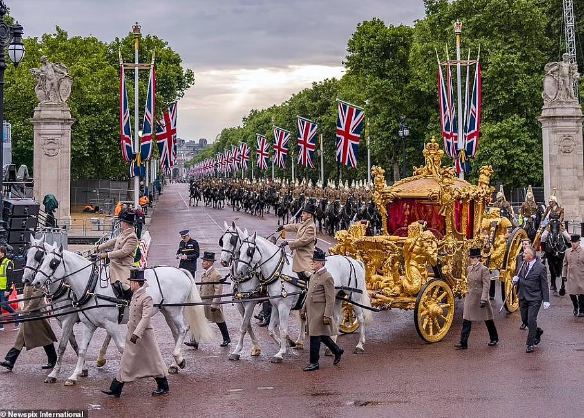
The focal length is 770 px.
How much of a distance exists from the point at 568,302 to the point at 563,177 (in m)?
18.7

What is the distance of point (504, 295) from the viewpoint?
51.8 feet

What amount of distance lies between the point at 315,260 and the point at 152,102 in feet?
71.0

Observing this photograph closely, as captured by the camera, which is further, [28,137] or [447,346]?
[28,137]

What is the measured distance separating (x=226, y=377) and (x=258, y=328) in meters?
3.93

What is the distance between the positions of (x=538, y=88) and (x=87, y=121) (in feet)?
83.9

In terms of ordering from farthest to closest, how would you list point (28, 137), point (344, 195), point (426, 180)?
1. point (28, 137)
2. point (344, 195)
3. point (426, 180)

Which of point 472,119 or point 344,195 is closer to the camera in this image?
point 472,119

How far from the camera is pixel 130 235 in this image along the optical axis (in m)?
11.0

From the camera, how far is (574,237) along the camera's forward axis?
15219 mm

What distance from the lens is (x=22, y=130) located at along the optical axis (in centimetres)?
4556

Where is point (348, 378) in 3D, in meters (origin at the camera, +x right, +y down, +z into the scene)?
(0.75, 2.26, 10.28)

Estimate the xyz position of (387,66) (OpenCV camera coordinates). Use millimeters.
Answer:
(5798, -8581, 46719)

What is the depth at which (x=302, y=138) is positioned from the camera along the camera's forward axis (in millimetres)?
45906

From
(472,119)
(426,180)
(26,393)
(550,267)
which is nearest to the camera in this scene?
(26,393)

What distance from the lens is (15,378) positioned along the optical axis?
1040cm

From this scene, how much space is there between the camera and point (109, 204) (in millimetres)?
47188

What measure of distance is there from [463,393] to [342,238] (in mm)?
4649

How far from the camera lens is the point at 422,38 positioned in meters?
46.9

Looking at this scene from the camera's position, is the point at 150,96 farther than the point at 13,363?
Yes

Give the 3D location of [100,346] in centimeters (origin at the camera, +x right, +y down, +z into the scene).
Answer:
(-311, 224, 1258)

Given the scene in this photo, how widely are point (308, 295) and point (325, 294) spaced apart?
10.7 inches

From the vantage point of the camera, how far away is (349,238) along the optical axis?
44.1 feet
